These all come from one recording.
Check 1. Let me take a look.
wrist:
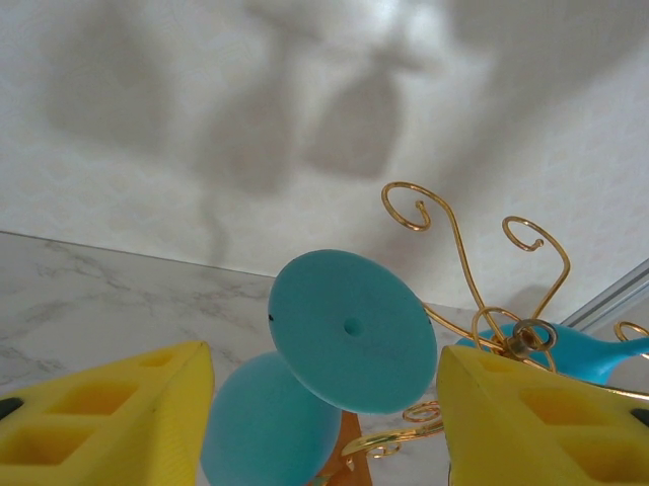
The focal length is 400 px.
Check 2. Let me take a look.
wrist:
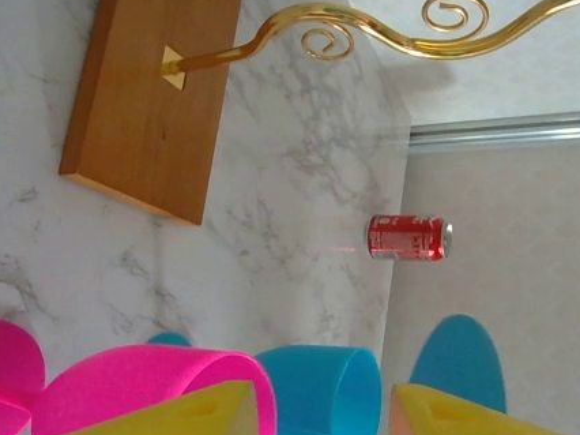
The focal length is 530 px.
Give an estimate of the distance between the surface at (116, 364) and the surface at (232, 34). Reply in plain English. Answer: Somewhere around 33 cm.
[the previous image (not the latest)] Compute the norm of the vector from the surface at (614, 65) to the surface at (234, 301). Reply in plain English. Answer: Best guess: 54 cm.
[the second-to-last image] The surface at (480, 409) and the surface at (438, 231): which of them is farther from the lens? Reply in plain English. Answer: My answer is the surface at (438, 231).
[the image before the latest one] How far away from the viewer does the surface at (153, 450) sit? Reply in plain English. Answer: Estimated at 6 cm.
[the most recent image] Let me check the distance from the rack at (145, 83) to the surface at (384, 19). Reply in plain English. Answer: They're about 47 cm apart.
